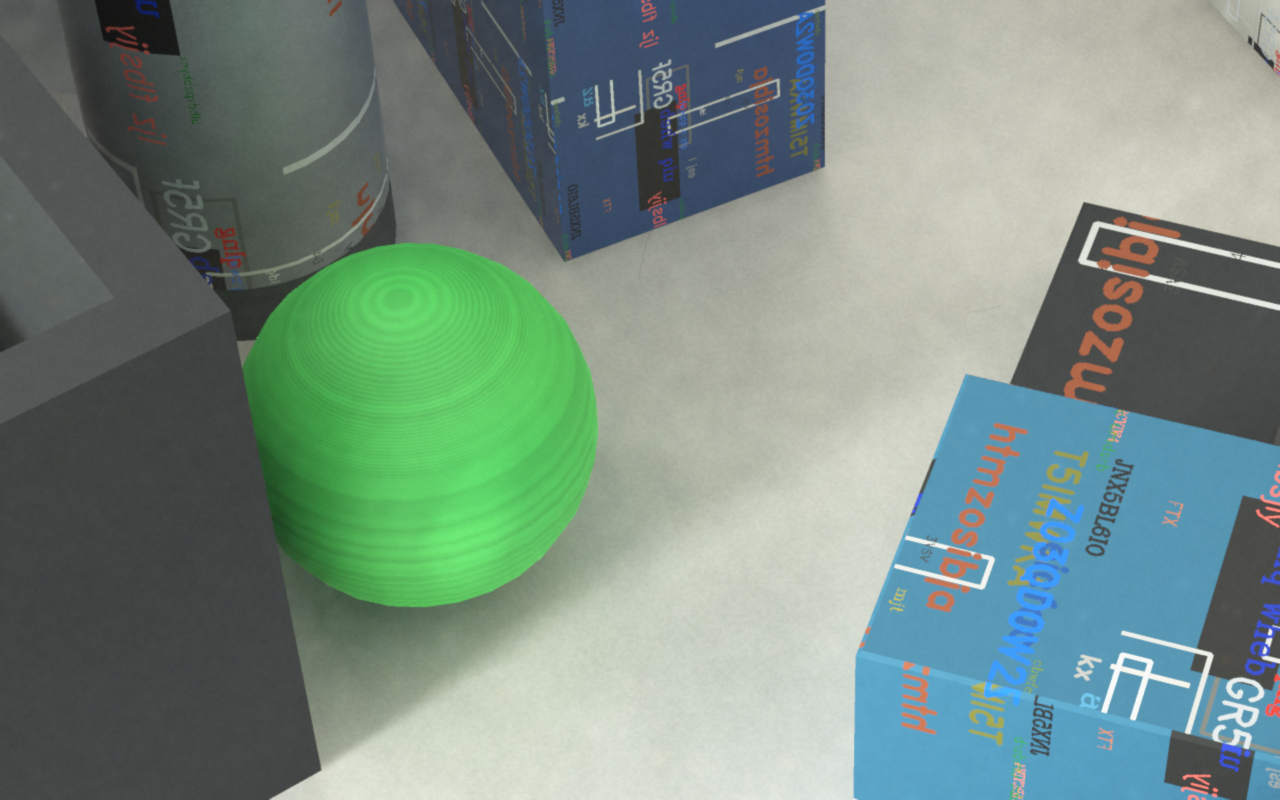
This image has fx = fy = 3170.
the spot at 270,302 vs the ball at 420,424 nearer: The ball at 420,424.
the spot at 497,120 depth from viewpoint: 66.4 centimeters.
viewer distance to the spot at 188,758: 54.6 centimeters.
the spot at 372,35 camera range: 70.6 centimeters.
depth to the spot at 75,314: 51.4 centimeters.
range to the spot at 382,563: 56.0 centimeters.
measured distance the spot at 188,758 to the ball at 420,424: 7.0 centimeters.
